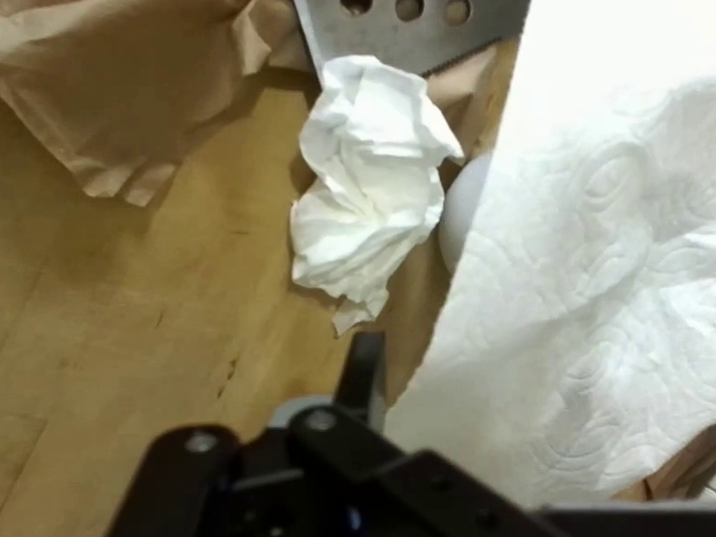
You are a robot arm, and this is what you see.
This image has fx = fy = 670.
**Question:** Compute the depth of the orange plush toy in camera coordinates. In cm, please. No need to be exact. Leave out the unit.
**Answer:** Orange plush toy not found.

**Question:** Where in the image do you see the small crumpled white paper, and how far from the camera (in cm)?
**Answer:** (371, 182), 24cm

